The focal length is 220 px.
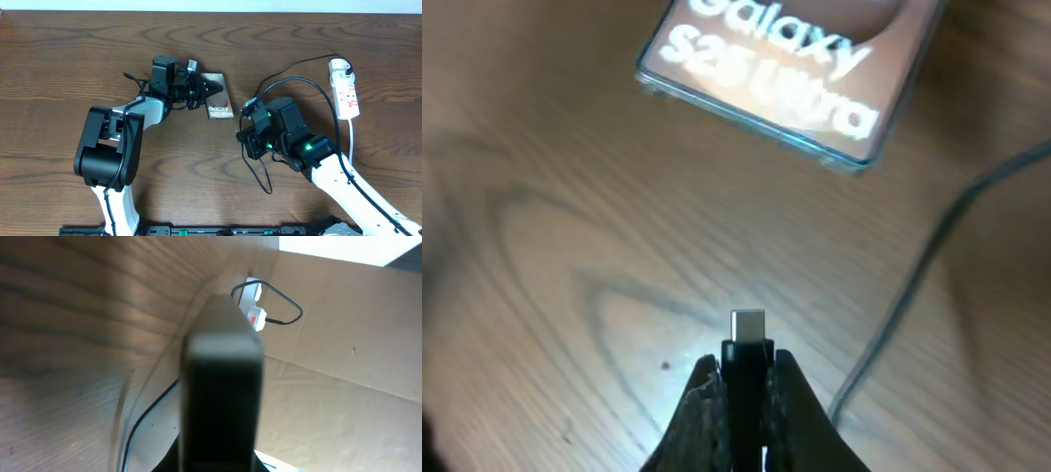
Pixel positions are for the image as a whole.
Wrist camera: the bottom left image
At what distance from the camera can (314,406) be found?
0.825 m

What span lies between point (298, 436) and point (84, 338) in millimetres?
918

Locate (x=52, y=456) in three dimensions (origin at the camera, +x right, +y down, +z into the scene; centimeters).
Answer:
(-9.2, 6.0, 12.3)

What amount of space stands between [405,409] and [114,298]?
3.154 feet

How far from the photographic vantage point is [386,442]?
0.747m

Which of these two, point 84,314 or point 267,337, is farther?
point 267,337

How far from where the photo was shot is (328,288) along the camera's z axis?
30.25 inches

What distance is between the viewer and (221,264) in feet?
0.930

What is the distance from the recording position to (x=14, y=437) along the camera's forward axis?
0.100 m

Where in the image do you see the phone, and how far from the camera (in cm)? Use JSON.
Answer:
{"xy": [221, 381], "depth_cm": 4.8}

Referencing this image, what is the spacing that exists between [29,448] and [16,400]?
1.18 inches

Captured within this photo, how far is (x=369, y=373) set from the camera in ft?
2.454

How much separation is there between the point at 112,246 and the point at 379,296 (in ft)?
2.872

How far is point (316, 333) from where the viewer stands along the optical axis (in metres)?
0.797

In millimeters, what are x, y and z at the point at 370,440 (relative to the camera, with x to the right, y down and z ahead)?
(580, 315, 766)

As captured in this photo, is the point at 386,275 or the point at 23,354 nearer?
the point at 23,354

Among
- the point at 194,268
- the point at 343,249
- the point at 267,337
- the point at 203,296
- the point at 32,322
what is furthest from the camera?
the point at 267,337

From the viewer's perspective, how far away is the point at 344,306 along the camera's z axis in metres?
0.755
